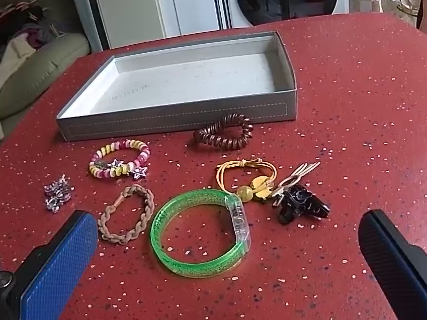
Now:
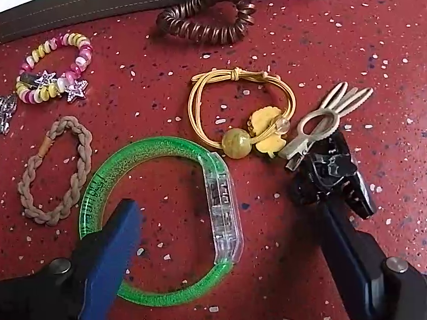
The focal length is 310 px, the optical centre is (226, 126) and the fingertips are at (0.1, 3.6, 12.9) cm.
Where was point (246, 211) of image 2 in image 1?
[252, 227]
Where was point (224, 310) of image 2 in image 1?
[241, 278]
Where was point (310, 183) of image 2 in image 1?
[289, 207]
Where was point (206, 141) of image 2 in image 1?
[227, 192]
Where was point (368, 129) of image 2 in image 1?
[320, 183]
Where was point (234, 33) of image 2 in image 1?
[241, 143]
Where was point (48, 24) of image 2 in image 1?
[108, 133]
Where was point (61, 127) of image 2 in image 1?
[131, 190]
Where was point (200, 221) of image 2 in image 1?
[225, 234]
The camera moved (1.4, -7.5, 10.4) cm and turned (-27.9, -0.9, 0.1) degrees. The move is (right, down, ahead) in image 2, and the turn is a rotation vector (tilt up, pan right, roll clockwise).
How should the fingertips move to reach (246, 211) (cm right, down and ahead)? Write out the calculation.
Same point in image 1: (252, 227)
Lens distortion: small
Without the rotation = (252, 227) rotated by (27.9, 0.9, -0.1) degrees = (256, 72)
Shift in y = 72 - 211 = -139 px
Pixels from centre = 72 - 126 = -54 px
Depth = (focal length * move down - pixels from centre * move ahead) / shift = (310 * (-7.5) - (-54) * 10.4) / (-139) = (-2325 - (-561.6)) / (-139) = -1763.4 / (-139) = 12.7 cm
Right of the camera = (x - centre x) * depth / focal length = (246 - 226) * 12.7 / 310 = 0.8 cm
Down from the camera = (y - centre y) * depth / focal length = (211 - 126) * 12.7 / 310 = 3.5 cm
From the fingertips = (right, down, depth) - fingertips = (0.8, 3.5, 12.7) - (0.1, 3.6, 12.9) = (0.7, -0.1, -0.2) cm
Would the fingertips close on that exact spot? yes
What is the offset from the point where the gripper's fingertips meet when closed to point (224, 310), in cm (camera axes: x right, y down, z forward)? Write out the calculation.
Same point in image 1: (241, 278)
Lens distortion: noticeable, but triangulation still works here
Without the rotation = (241, 278) rotated by (27.9, 0.9, -0.1) degrees = (244, 116)
Shift in y = 116 - 310 = -194 px
Pixels from centre = 116 - 126 = -10 px
Depth = (focal length * move down - pixels from centre * move ahead) / shift = (310 * (-7.5) - (-10) * 10.4) / (-194) = (-2325 - (-104)) / (-194) = -2221 / (-194) = 11.4 cm
Right of the camera: about -0.1 cm
Down from the camera: about 7.8 cm
From the fingertips = (right, down, depth) - fingertips = (-0.1, 7.8, 11.4) - (0.1, 3.6, 12.9) = (-0.2, 4.2, -1.5) cm
Would the fingertips close on that exact spot? no
